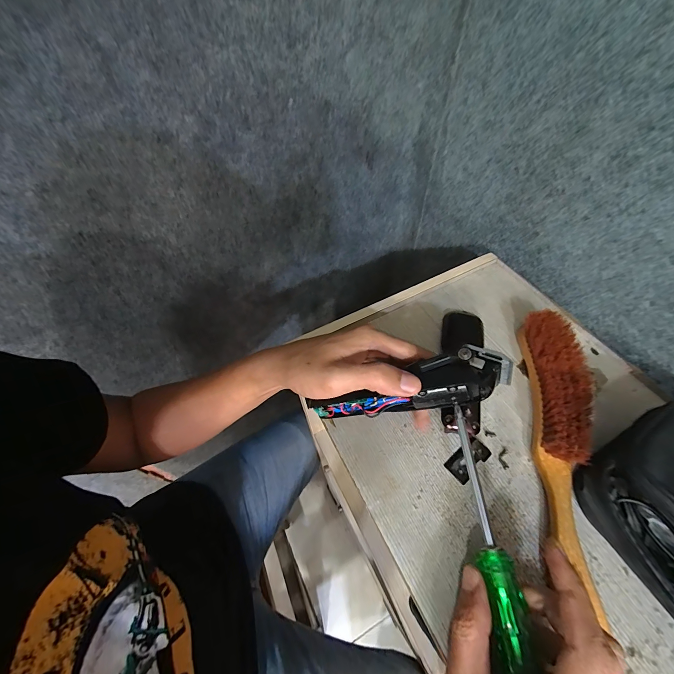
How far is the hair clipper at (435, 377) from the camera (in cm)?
26.5
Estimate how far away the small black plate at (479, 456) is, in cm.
27.6
